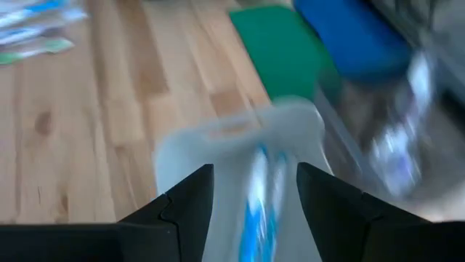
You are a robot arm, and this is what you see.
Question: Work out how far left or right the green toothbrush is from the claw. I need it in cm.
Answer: left by 26.1

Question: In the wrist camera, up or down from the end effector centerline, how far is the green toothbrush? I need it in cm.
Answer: up by 5.4

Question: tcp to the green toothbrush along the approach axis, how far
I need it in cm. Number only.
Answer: 24.7

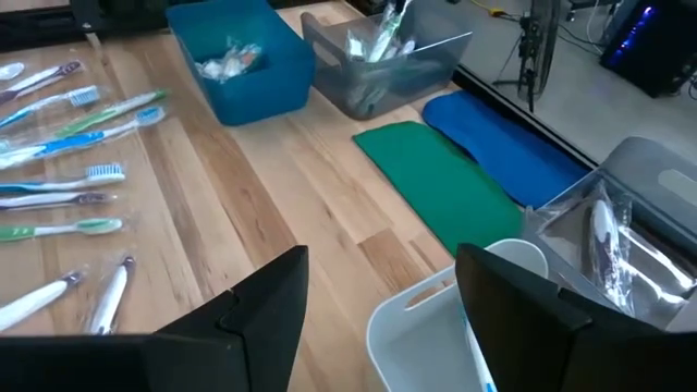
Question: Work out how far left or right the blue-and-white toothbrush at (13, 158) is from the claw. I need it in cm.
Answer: left by 33.2

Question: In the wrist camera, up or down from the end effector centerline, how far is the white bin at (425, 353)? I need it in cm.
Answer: down by 14.3

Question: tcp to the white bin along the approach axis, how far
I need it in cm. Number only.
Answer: 10.4

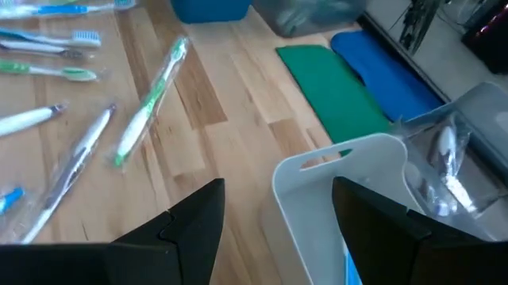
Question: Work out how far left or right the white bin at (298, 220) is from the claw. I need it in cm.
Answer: right by 2.9

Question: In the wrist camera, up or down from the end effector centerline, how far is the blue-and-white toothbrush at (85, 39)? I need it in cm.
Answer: up by 6.5

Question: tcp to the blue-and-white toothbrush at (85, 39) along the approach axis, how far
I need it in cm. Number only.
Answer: 23.6

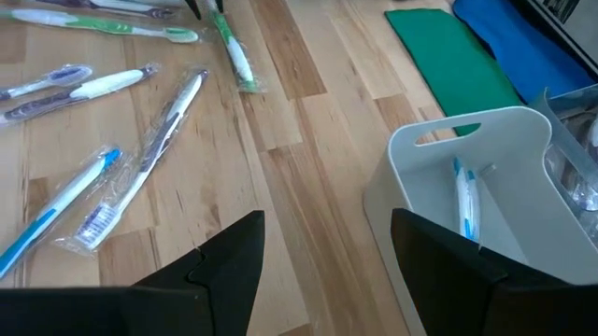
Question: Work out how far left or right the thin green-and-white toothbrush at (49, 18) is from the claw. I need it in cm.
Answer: left by 26.5

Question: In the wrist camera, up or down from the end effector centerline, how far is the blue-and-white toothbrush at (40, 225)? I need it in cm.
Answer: down by 5.5

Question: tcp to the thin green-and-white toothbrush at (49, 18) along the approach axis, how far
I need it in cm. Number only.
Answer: 23.2

